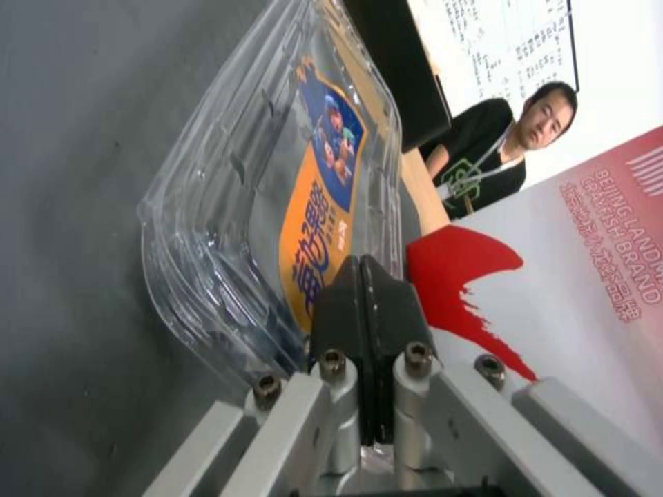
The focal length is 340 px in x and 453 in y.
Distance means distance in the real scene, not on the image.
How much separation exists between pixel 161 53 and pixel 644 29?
10.206ft

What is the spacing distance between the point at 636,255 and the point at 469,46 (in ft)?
8.32

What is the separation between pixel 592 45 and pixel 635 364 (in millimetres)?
2816

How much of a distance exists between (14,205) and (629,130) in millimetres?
3409

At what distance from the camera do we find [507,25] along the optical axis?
2.27 metres

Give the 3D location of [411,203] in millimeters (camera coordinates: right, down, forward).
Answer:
(108, -48, 454)

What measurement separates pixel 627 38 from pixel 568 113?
49.33 inches

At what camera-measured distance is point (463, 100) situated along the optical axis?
102.82 inches

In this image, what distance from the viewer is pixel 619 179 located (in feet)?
0.83

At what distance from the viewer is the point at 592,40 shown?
88.15 inches

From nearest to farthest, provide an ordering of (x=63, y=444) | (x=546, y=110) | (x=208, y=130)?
(x=63, y=444) < (x=208, y=130) < (x=546, y=110)

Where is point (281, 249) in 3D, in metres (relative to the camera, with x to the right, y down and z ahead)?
(-0.021, -0.001, 0.143)

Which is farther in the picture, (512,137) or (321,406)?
(512,137)

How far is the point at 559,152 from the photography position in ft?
8.58

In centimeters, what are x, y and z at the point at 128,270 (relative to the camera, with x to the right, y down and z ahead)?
(-5.7, 0.4, 9.4)

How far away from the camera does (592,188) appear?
26.2cm

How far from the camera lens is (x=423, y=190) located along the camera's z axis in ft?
1.91

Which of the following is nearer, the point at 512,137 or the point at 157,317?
the point at 157,317

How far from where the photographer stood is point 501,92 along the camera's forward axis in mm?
2552

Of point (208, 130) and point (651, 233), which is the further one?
point (651, 233)

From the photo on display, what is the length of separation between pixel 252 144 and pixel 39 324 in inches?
3.72

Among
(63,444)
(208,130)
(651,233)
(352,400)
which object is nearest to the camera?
(63,444)

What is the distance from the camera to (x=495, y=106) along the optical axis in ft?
5.61
